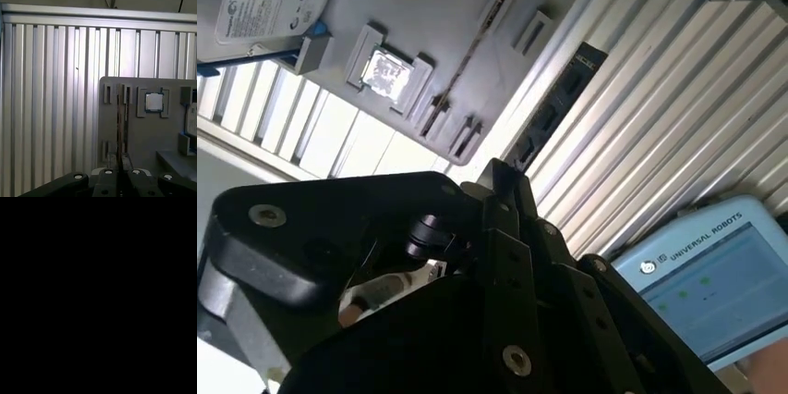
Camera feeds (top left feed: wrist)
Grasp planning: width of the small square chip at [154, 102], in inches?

1.3 inches.

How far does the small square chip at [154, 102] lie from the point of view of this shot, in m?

0.349 meters.

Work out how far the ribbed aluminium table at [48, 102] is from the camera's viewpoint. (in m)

0.359 meters.

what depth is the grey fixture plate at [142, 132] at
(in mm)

362 millimeters.

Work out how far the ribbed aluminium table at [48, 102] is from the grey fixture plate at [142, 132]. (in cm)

19.1 centimeters.

